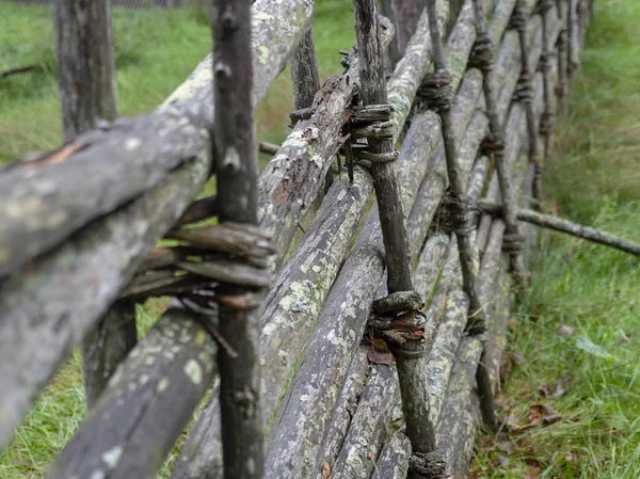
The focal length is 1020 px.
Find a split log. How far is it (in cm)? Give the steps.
Position in the image: (344, 410)
Edge pixels: (318, 478), (367, 346)
Size in pixels = sqrt((367 - 318)^2 + (478 - 346)^2) = 141 px
Real size: about 28.8 cm
Distance = focal length * real size / size in pixels = 1020 * 28.8 / 141 = 208.3 cm
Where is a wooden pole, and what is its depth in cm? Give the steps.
Position in the image: (305, 72)
Edge pixels: (301, 109), (309, 27)
Size in pixels = sqrt((309 - 301)^2 + (109 - 27)^2) = 82 px
Real size: about 17.0 cm
Distance = focal length * real size / size in pixels = 1020 * 17.0 / 82 = 211.5 cm
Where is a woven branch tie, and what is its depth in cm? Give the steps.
Position in the image: (399, 322)
Edge pixels: (392, 293), (409, 357)
Size in pixels = sqrt((409 - 392)^2 + (357 - 293)^2) = 66 px
Real size: about 13.6 cm
Distance = focal length * real size / size in pixels = 1020 * 13.6 / 66 = 210.2 cm
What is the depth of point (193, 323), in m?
1.498
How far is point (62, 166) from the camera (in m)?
1.256
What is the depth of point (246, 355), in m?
1.515
